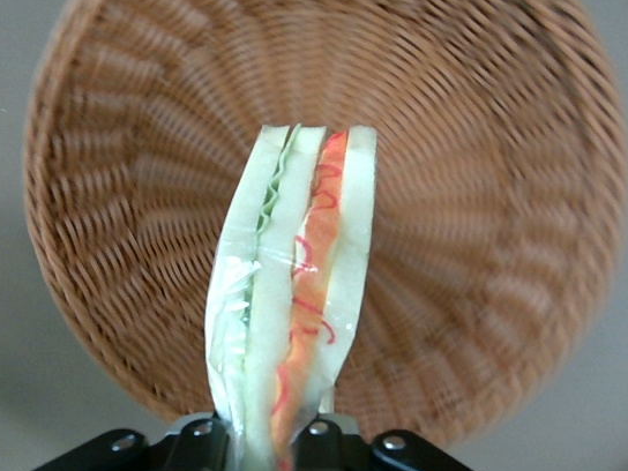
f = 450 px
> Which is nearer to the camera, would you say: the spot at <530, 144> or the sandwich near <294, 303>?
The sandwich near <294, 303> is closer.
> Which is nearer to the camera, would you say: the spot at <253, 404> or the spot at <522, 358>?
The spot at <253, 404> is closer.
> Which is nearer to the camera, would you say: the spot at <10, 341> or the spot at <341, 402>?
The spot at <341, 402> is closer.
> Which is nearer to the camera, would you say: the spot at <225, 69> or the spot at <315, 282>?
The spot at <315, 282> is closer.
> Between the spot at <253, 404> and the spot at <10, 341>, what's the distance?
Straight line: 28 centimeters.
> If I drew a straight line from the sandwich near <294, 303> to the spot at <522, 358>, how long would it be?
I'd say 16 centimeters.
